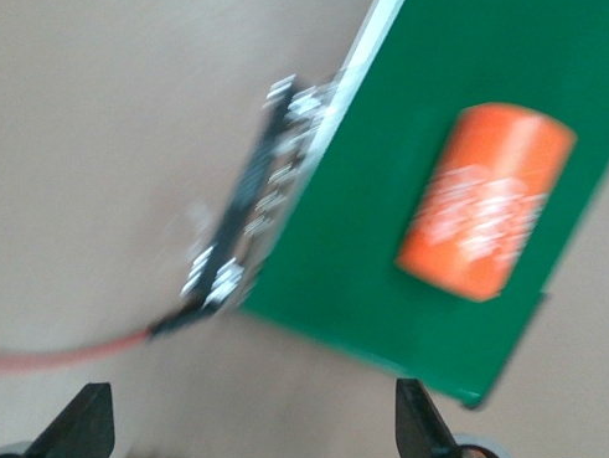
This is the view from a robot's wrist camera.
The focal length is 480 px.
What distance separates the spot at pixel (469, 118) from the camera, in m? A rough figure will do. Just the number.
0.24
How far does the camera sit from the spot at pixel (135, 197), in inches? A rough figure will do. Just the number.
11
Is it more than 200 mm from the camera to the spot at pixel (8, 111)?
yes
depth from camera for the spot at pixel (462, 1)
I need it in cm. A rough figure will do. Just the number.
23
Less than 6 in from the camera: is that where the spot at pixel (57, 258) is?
no
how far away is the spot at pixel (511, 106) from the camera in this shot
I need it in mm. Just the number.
244
